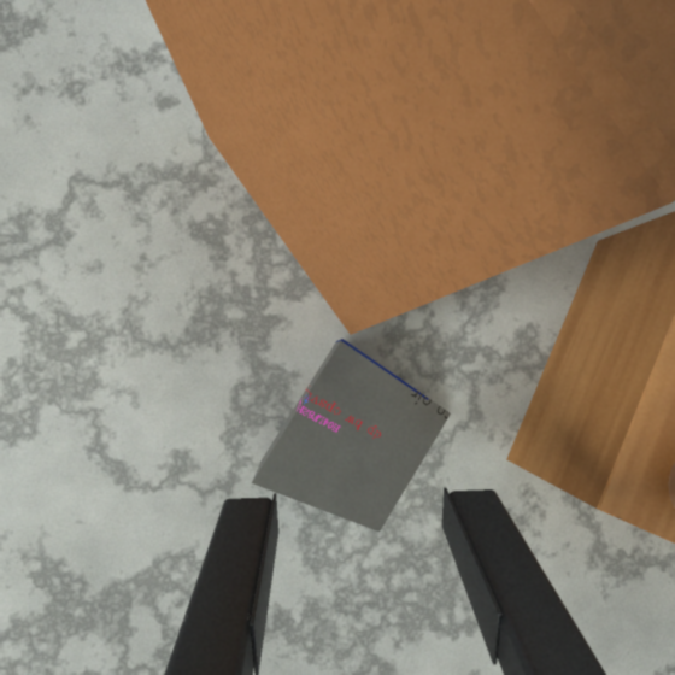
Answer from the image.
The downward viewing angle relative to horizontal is 86 degrees.
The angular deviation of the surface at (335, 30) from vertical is 0 degrees.
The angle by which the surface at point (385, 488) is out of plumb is 60 degrees.
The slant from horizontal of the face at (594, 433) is 90 degrees.
